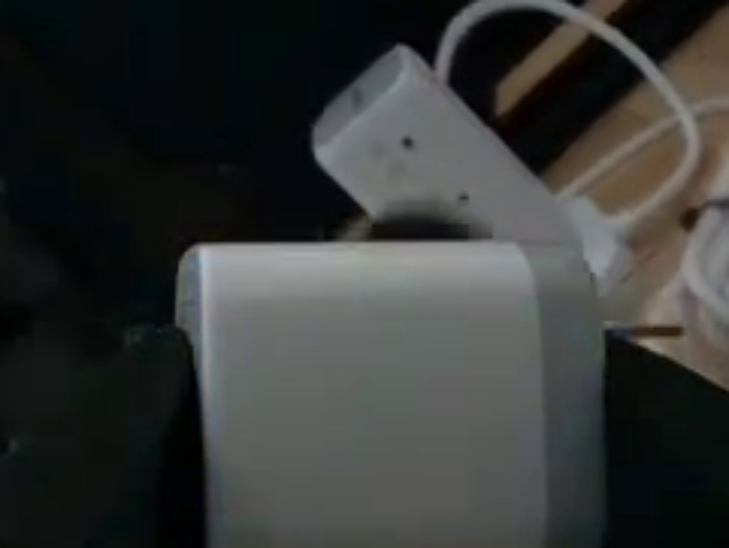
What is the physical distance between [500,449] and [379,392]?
0.012 metres

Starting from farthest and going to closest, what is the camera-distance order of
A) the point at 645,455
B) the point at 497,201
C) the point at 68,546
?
1. the point at 497,201
2. the point at 645,455
3. the point at 68,546

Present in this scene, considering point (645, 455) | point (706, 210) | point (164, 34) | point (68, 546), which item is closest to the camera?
point (68, 546)

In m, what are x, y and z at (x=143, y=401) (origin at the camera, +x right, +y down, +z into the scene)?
(-0.019, 0.011, 0.084)

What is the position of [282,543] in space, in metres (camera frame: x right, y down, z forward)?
(-0.007, 0.023, 0.087)

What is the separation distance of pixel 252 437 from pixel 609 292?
388 mm

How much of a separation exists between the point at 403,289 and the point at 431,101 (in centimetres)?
34.2

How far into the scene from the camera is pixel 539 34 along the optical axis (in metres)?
0.751

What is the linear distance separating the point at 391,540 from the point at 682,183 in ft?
1.437

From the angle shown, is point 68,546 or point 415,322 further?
point 415,322

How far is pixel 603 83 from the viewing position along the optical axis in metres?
0.618

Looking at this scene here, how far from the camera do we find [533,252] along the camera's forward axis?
97 mm

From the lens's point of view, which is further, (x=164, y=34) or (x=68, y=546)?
(x=164, y=34)

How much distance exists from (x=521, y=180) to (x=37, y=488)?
39.1 cm

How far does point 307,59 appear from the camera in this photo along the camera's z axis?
3.250 ft

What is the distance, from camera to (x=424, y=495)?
0.293ft

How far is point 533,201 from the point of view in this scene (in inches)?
17.63

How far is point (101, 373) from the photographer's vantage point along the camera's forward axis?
0.299 feet

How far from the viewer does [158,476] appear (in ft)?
0.256

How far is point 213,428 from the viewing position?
0.287 feet

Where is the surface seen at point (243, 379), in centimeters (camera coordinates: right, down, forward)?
(-1.1, 0.9, 8.8)

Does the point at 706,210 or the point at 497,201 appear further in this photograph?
the point at 497,201
